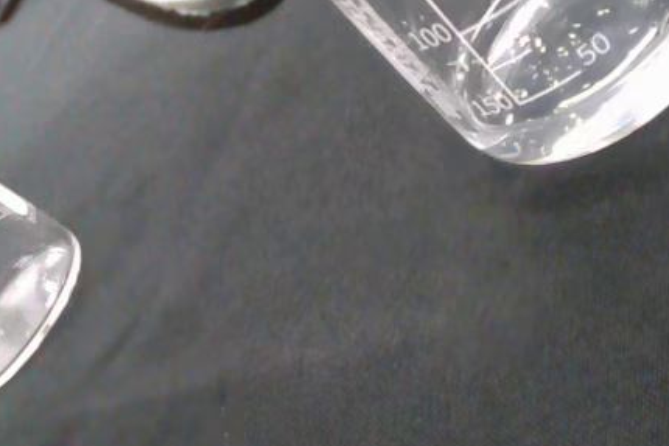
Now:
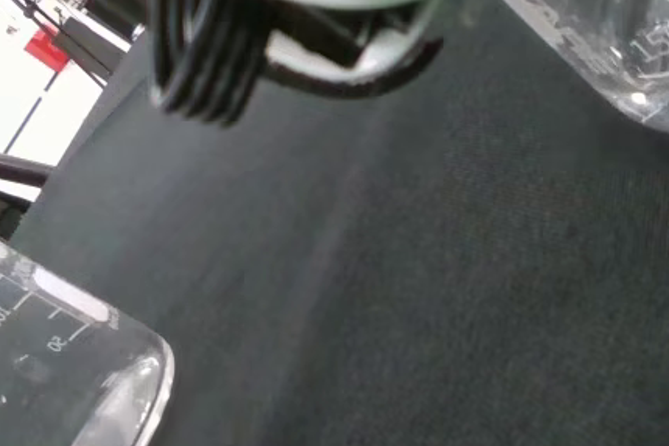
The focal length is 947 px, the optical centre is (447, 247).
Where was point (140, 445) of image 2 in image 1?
[52, 317]
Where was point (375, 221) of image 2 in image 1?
[259, 158]
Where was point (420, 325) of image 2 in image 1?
[286, 244]
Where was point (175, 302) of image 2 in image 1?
[80, 201]
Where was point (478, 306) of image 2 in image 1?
[328, 235]
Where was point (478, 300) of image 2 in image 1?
[329, 230]
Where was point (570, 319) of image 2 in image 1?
[387, 250]
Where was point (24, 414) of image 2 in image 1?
out of view
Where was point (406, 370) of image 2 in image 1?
[273, 275]
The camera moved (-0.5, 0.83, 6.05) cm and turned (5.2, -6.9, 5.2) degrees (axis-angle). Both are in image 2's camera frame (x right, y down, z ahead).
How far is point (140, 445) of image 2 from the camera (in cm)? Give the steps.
Match in image 1: (52, 317)
Lens distortion: small
Without the rotation = (52, 317) rotated by (-5.2, 6.9, -5.2) degrees = (188, 429)
Parallax in x = 188 - 140 = 48 px
Pixels from centre = 188 - 447 = -259 px
Depth = (focal length * move right - pixels from centre * move ahead) / parallax = (947 * (-0.5) - (-259) * 6.05) / 48 = (-473.5 - (-1566.95)) / 48 = 1093.45 / 48 = 22.8 cm
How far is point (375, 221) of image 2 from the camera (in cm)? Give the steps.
Match in image 1: (259, 158)
Lens distortion: small
Without the rotation = (259, 158) rotated by (-5.2, 6.9, -5.2) degrees = (372, 257)
Parallax in y = 257 - 221 = 36 px
Pixels from centre = 257 - 247 = 10 px
Depth = (focal length * move down - pixels from centre * move ahead) / parallax = (947 * 0.83 - 10 * 6.05) / 36 = (786.01 - 60.5) / 36 = 725.51 / 36 = 20.2 cm
